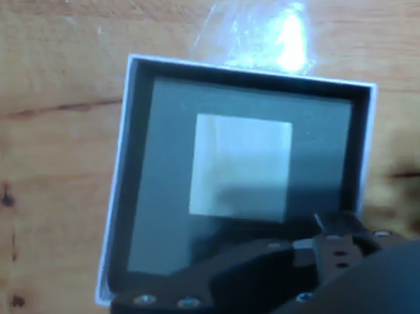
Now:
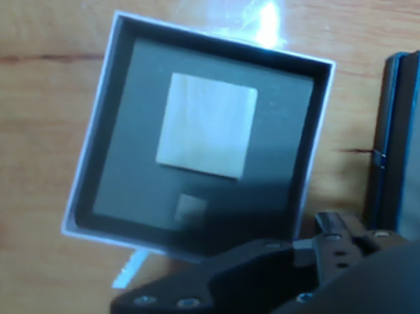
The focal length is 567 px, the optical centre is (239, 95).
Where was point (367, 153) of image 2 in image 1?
[419, 177]
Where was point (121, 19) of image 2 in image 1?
[136, 61]
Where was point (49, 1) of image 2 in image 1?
[60, 47]
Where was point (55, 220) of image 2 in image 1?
[89, 281]
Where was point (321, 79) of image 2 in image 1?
[361, 103]
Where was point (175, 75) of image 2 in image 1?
[200, 116]
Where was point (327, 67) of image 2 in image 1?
[367, 90]
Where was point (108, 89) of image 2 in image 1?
[130, 139]
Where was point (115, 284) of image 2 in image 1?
out of view
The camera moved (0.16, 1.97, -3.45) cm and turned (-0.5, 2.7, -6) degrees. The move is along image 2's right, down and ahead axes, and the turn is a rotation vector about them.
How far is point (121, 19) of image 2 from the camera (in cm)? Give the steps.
In image 1: (136, 61)
Lens distortion: small
Without the rotation = (136, 61) rotated by (0.5, -2.7, 6) degrees = (113, 44)
Disparity in y = 44 - 19 = 25 px
Pixels from centre = 44 - 95 = -51 px
Depth = (focal length * move down - pixels from centre * move ahead) / disparity = (567 * 1.97 - (-51) * (-3.45)) / 25 = (1116.99 - 175.95) / 25 = 941.04 / 25 = 37.6 cm
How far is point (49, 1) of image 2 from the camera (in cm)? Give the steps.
In image 1: (60, 47)
Lens distortion: small
Without the rotation = (60, 47) rotated by (0.5, -2.7, 6) degrees = (36, 21)
Disparity in y = 21 - 1 = 20 px
Pixels from centre = 21 - 95 = -74 px
Depth = (focal length * move down - pixels from centre * move ahead) / disparity = (567 * 1.97 - (-74) * (-3.45)) / 20 = (1116.99 - 255.3) / 20 = 861.69 / 20 = 43.1 cm
